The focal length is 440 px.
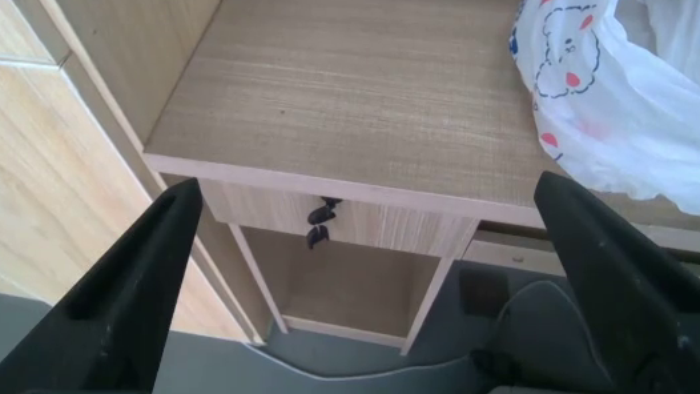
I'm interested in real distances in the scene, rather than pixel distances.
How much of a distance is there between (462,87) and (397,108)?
73 mm

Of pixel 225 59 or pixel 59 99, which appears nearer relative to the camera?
pixel 59 99

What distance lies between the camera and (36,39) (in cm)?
27.3

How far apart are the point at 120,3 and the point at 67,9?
0.061 metres

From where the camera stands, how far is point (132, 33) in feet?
1.165

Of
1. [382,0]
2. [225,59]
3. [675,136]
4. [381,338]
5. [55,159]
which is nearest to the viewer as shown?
[675,136]

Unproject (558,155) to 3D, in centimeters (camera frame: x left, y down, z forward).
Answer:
(-17.5, -3.5, 37.6)

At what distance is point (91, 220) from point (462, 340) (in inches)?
32.45

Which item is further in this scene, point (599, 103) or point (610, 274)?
point (599, 103)

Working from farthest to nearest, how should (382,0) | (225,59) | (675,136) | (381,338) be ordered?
1. (381,338)
2. (382,0)
3. (225,59)
4. (675,136)

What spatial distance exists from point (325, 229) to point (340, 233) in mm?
48

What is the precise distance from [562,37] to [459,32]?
0.560ft

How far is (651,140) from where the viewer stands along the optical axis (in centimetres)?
30.7

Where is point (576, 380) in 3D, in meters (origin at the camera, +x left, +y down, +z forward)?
(-0.497, 0.403, 0.969)

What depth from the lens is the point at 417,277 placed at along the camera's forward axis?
82.5 cm

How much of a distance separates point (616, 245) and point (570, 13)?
29.3cm

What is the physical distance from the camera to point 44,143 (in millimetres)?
371

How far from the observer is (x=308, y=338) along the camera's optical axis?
1004 millimetres

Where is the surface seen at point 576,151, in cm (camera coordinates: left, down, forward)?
(-18.0, -3.6, 35.7)

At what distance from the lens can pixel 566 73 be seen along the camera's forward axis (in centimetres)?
33.0

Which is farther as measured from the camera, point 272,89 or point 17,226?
point 17,226

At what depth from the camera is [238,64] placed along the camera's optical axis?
45.0 centimetres

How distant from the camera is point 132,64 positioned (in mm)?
360
